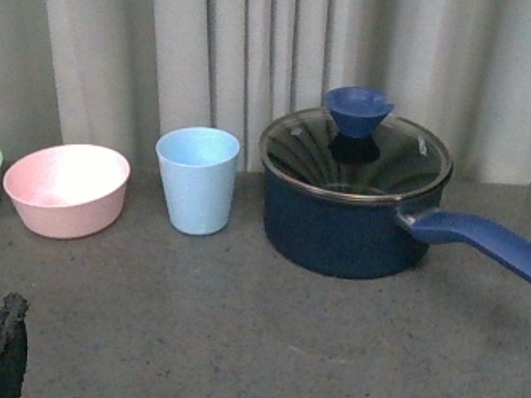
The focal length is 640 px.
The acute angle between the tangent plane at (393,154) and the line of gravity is 84 deg.
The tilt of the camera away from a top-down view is 59 deg.
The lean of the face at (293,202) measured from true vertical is 6 deg.
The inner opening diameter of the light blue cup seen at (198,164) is 3.0 in.
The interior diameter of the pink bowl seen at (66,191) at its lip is 4.2 in.
